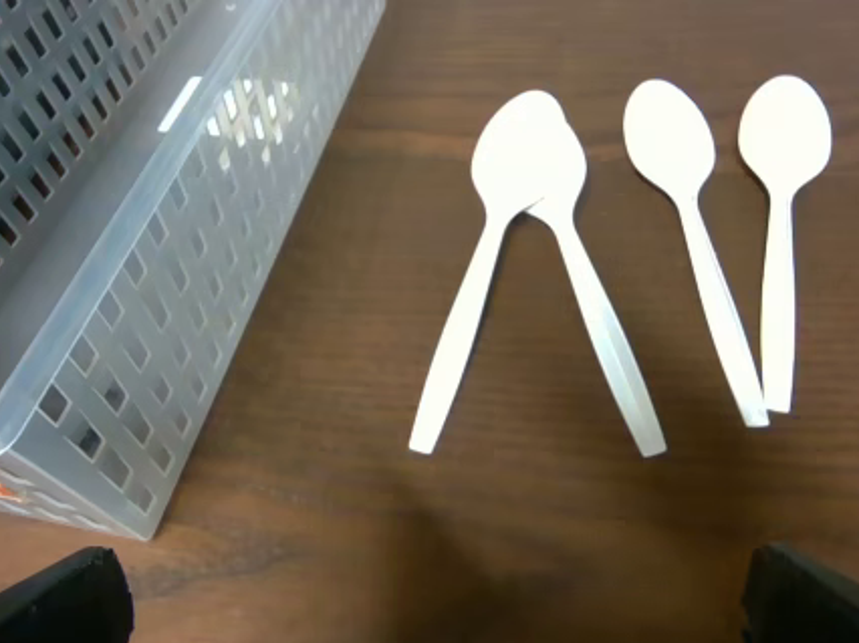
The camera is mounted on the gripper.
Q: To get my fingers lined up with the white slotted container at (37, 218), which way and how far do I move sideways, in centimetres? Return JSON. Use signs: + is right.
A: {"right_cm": -16.4}
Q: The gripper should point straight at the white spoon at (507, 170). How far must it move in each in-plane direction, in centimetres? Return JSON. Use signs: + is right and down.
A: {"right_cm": 3.5, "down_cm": -2.8}
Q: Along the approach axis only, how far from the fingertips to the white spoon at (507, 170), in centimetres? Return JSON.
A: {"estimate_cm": 22.4}
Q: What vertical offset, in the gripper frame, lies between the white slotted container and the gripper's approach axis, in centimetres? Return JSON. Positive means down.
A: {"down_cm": -1.2}
